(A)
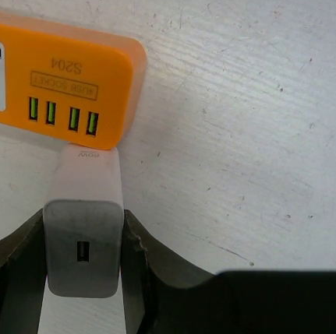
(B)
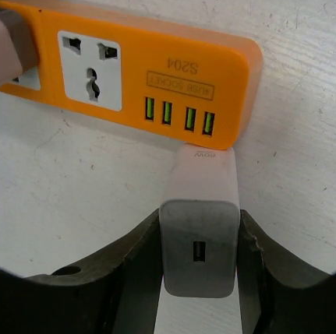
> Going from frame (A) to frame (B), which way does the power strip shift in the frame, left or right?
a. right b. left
a.
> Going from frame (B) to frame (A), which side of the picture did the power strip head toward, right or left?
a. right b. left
b.
